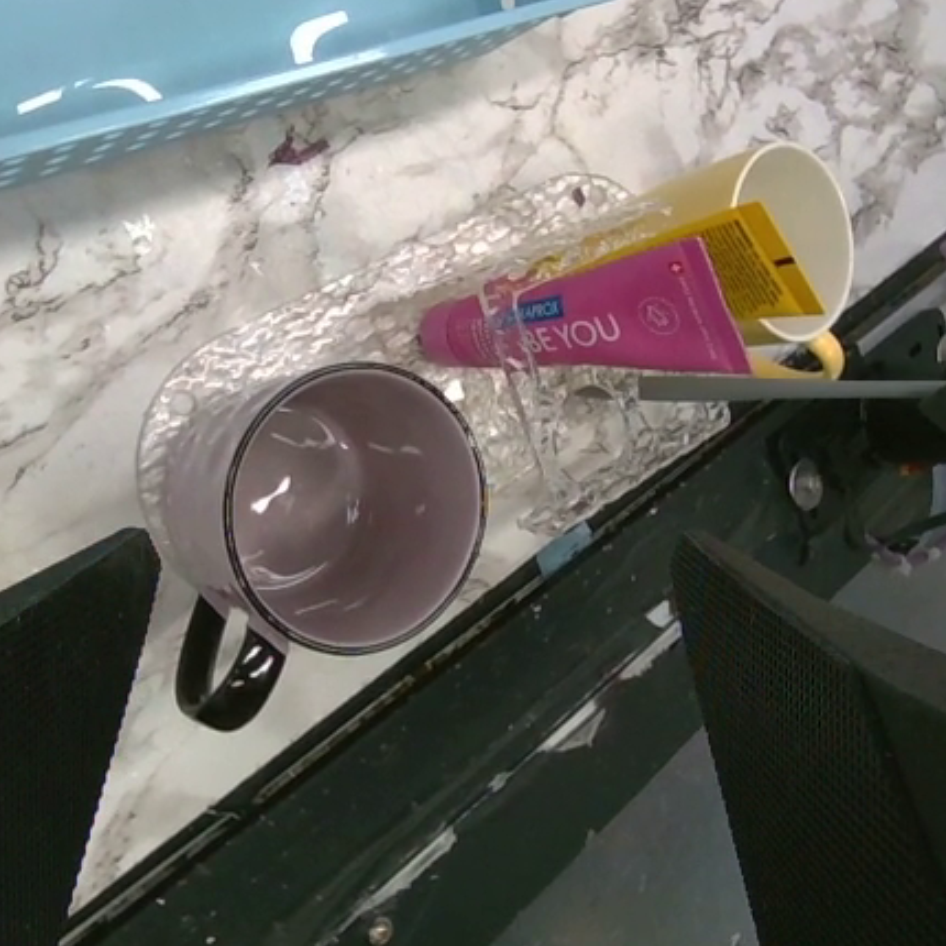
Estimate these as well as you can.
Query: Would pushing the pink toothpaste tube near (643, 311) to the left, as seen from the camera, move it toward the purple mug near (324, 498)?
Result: yes
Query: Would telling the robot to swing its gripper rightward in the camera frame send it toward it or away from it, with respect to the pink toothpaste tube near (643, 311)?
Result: toward it
